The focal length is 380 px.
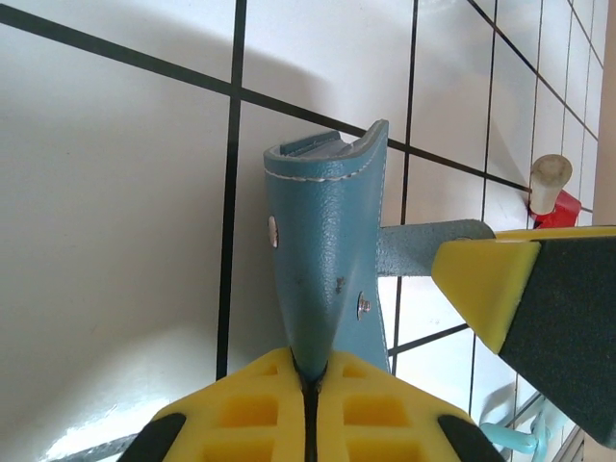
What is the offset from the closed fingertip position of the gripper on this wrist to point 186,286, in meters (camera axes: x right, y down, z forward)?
(-0.036, -0.019, 0.015)

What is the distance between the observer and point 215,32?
11.1 cm

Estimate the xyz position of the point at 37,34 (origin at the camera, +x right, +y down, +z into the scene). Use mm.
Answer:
(-58, -43, 82)

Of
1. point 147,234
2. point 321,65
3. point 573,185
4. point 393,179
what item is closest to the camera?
point 147,234

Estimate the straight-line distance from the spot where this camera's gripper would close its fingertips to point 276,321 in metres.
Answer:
0.042

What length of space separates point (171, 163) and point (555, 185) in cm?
23.6

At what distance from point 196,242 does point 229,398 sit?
5.2 centimetres

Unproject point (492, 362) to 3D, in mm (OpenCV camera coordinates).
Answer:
(140, 97, 285)

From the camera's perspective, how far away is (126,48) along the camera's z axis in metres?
0.094

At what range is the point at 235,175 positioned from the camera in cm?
11.9

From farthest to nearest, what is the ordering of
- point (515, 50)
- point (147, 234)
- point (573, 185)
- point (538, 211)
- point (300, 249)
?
point (573, 185)
point (538, 211)
point (515, 50)
point (147, 234)
point (300, 249)

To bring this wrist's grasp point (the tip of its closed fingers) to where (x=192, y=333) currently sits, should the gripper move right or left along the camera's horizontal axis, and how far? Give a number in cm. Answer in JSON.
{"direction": "left", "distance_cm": 3.5}

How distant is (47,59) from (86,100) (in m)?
0.011

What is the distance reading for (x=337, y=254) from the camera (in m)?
0.071

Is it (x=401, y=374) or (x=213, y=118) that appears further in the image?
(x=401, y=374)

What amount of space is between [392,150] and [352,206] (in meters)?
0.116

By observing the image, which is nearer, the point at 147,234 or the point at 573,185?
the point at 147,234

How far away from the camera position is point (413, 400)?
68 mm

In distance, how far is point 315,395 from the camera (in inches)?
3.00

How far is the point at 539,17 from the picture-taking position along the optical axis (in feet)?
1.049

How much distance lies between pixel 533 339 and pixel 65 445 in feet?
0.404

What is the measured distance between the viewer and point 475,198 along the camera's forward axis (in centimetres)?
24.7

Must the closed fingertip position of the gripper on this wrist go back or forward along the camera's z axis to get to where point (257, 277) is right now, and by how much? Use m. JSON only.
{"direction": "forward", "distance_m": 0.033}

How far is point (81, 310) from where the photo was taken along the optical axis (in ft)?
0.297

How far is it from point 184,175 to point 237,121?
0.025 m

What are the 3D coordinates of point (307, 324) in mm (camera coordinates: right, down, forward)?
(0, 18, 73)

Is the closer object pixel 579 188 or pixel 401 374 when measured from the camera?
pixel 401 374
